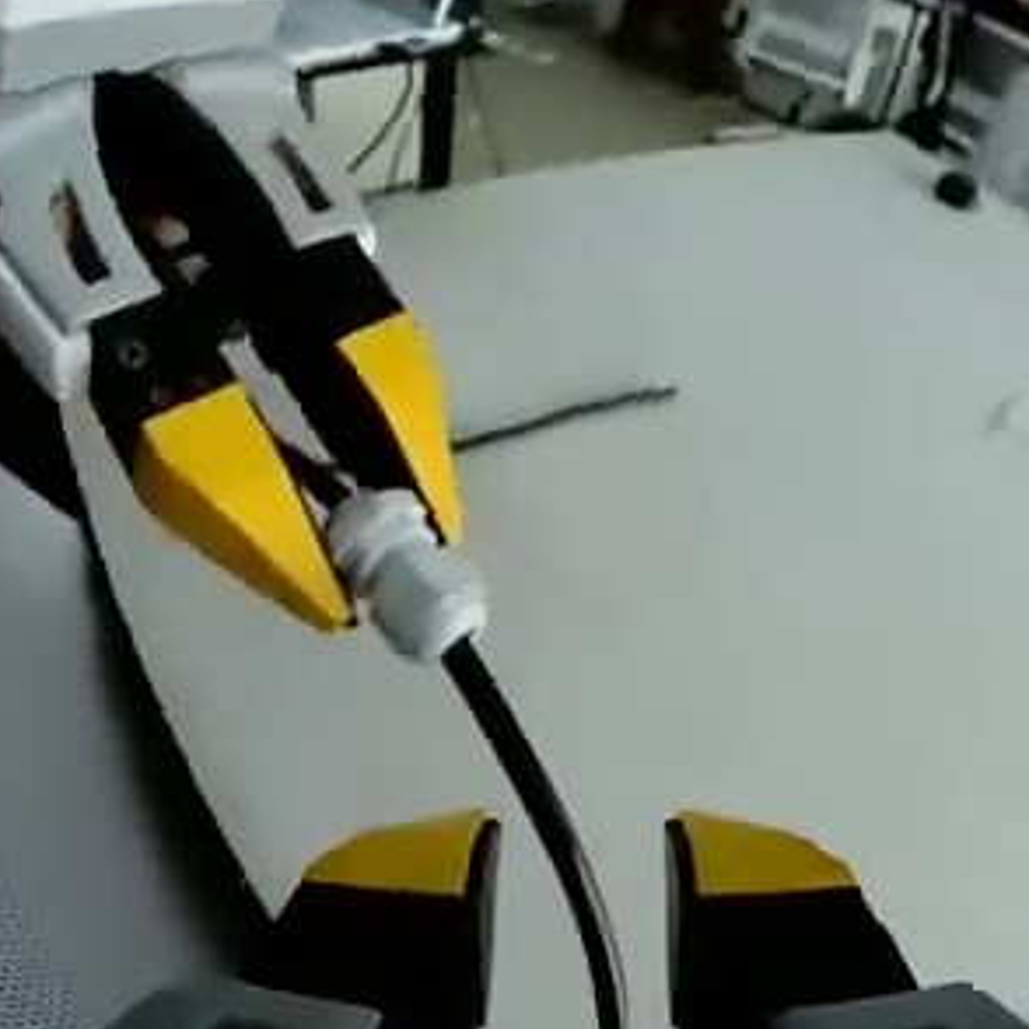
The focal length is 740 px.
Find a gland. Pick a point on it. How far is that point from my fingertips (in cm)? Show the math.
Where the fingertips would meet: at (578, 797), depth ≈ 12.5 cm
Gland: at (404, 582), depth ≈ 12.6 cm
Ahead = object depth - fingertip depth = 12.6 - 12.5 = 0.1 cm
Right of the fingertips ≈ -3.0 cm
Down from the fingertips ≈ -4.0 cm
Distance = sqrt(ahead^2 + right^2 + down^2) = sqrt(0.1^2 + (-3.0)^2 + (-4.0)^2) = 5.0 cm
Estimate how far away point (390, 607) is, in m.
0.126
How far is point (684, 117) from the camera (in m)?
2.905
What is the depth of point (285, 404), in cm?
40.2
